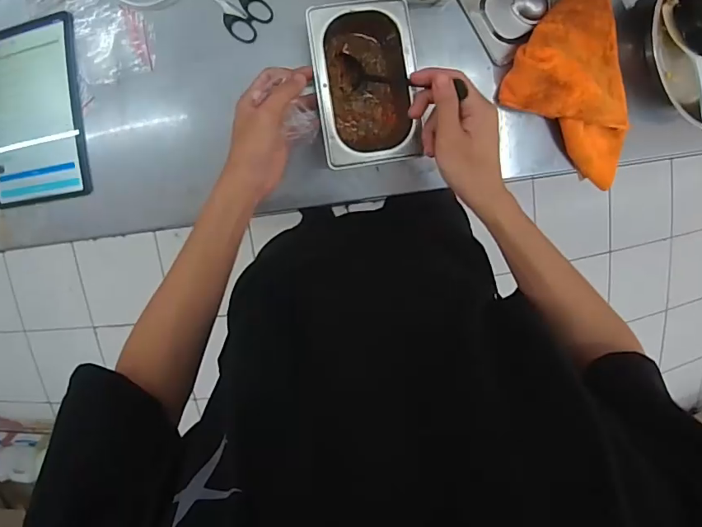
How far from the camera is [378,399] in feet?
4.434

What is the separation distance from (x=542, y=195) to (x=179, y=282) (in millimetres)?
1378

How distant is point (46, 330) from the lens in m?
1.567

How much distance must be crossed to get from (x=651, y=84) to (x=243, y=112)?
2.193 feet

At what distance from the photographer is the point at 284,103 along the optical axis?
0.469m

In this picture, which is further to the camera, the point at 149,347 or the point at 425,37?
the point at 425,37

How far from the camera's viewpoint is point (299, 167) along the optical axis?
67.4cm

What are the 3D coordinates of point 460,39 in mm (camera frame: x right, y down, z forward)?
(147, -291, 608)

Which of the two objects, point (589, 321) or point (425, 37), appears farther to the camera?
point (425, 37)

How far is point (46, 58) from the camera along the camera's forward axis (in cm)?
55.1

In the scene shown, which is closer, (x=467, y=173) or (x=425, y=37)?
(x=467, y=173)

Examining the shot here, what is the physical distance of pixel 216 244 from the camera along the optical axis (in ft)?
1.538

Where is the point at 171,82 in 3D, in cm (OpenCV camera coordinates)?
(-22.9, -22.6, 58.3)

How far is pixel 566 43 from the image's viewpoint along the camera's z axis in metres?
0.576

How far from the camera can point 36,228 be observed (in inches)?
23.91

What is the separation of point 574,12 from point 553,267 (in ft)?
1.250

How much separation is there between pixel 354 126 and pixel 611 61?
1.259 ft

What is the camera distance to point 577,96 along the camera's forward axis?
1.859ft

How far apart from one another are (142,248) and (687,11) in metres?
1.540

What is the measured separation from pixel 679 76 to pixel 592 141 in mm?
237

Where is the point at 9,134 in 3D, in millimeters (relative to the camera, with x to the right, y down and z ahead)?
(-484, -167, 579)
